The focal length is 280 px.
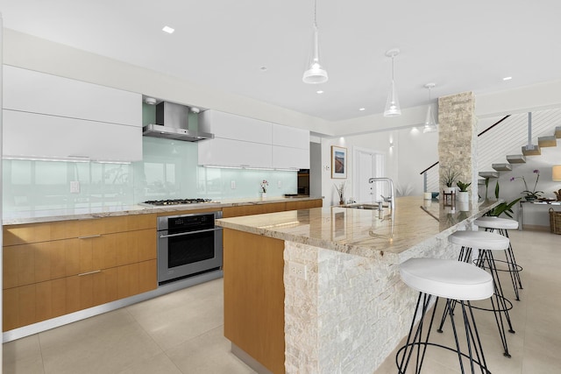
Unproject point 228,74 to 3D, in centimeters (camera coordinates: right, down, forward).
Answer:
(-63, -137, 340)

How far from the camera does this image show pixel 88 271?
2.48 m

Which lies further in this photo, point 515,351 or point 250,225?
point 515,351

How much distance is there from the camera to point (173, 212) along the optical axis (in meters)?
3.02

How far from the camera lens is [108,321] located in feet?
8.00

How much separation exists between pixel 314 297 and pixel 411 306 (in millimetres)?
1373

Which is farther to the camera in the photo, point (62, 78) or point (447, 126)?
point (447, 126)

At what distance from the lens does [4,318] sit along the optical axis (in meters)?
2.11

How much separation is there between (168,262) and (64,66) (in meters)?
2.16

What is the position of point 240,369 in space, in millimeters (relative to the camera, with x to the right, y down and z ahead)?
(-258, 1178, 1812)

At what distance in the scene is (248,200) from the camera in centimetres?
443

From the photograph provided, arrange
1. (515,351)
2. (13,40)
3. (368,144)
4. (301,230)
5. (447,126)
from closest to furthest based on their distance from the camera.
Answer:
(301,230) → (515,351) → (13,40) → (447,126) → (368,144)

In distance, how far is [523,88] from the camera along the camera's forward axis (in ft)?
12.7

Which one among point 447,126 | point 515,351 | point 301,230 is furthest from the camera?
point 447,126

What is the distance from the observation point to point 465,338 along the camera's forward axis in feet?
7.14

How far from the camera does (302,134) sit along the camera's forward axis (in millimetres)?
5184

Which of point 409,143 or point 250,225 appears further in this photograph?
point 409,143

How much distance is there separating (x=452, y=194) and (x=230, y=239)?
2.47 meters

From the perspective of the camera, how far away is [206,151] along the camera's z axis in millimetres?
3859

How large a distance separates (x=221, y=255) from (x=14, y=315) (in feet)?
6.13

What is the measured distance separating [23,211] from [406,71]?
14.0 ft

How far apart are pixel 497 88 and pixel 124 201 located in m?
5.16

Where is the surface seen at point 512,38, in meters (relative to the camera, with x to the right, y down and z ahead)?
(2.15, -1.38, 2.60)
